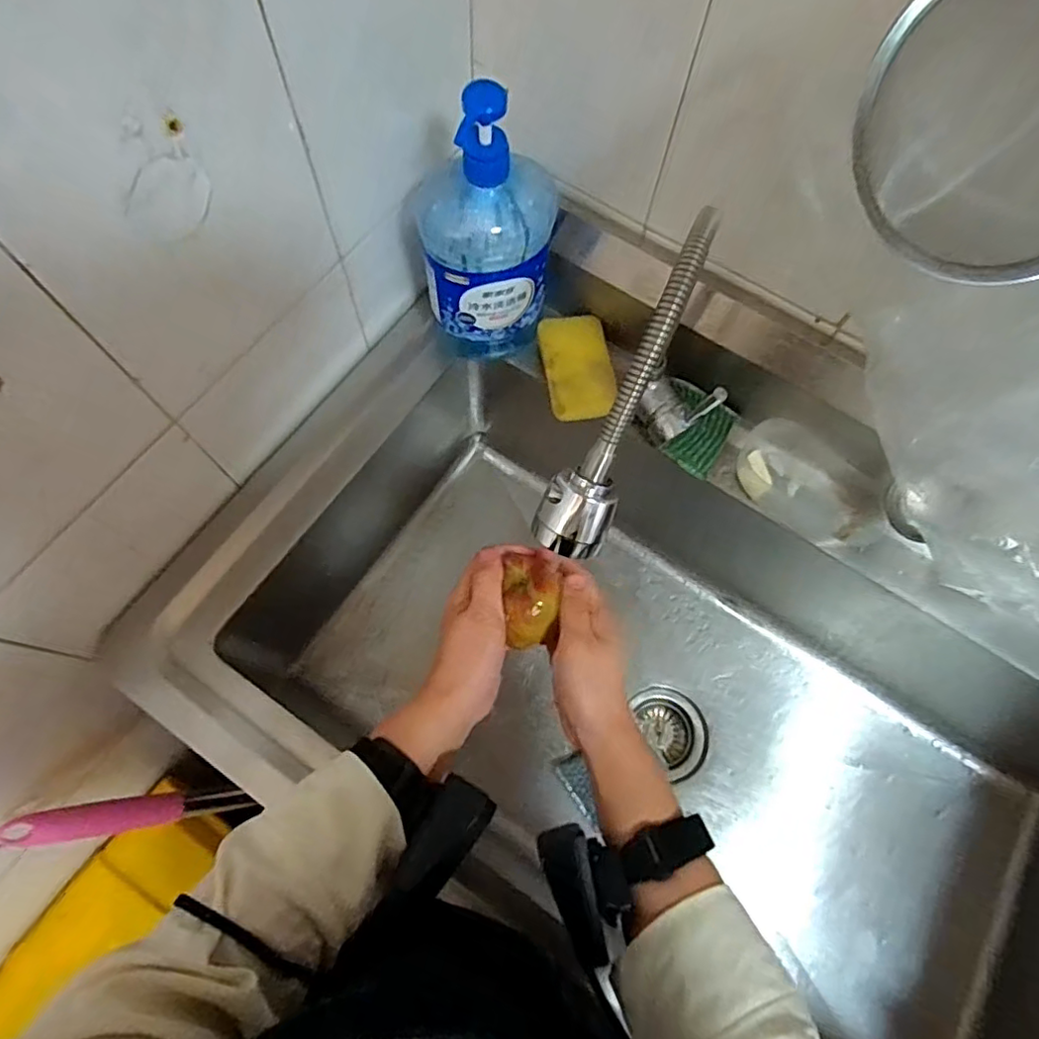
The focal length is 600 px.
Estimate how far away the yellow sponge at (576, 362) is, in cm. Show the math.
Opposite edges: (566, 317), (589, 420)
True span ≈ 11.0 cm
Span in pixels = √((589 − 566)² + (420 − 317)²) = 106 px
Distance = focal length × true span ÷ span in pixels = 600 × 11.0 ÷ 106 = 62.3 cm
